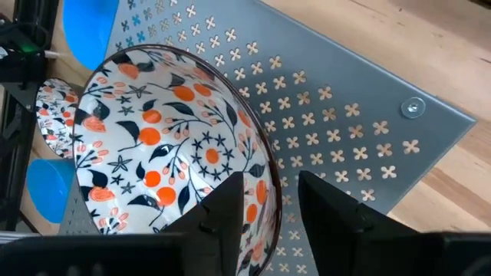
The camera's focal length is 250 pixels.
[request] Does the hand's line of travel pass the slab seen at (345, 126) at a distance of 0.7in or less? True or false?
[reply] False.
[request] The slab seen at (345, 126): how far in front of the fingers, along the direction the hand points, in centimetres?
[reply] 2.5cm.
